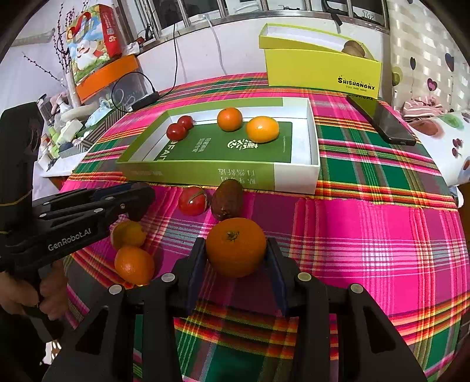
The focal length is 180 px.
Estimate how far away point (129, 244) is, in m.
0.130
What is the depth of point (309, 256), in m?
0.125
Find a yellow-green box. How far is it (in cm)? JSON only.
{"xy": [302, 57], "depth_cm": 27.9}
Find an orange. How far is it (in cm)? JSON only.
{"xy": [235, 243], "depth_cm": 10.2}
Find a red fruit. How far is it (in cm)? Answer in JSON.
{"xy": [175, 132], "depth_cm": 25.2}
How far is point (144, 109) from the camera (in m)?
0.466
